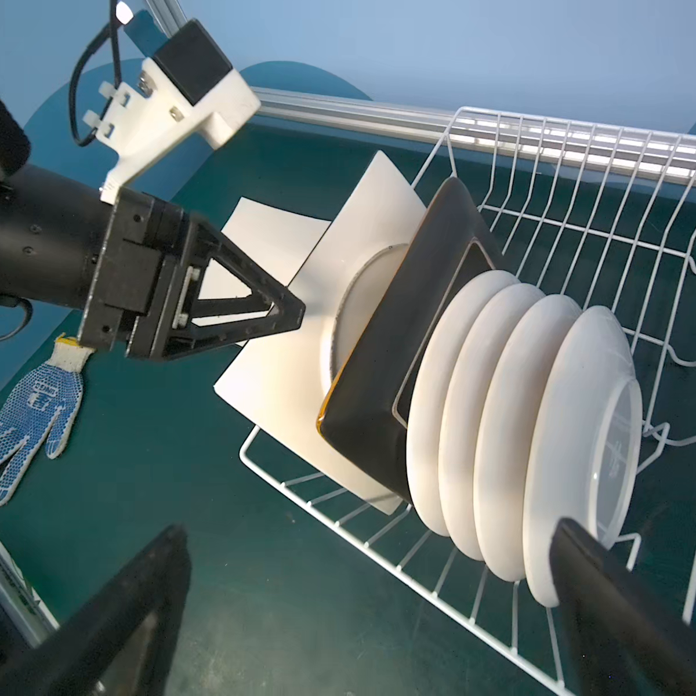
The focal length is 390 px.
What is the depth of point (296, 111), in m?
0.647
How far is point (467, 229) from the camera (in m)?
0.284
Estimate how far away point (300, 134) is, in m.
0.730
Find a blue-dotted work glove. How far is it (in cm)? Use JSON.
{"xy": [39, 412], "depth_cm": 54.1}
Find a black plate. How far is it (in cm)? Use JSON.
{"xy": [456, 250], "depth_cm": 27.5}
